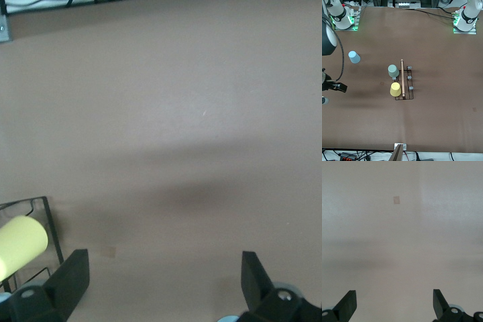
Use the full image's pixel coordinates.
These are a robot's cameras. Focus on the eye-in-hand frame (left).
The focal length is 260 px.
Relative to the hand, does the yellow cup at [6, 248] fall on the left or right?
left
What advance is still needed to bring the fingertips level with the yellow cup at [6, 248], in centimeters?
20.0
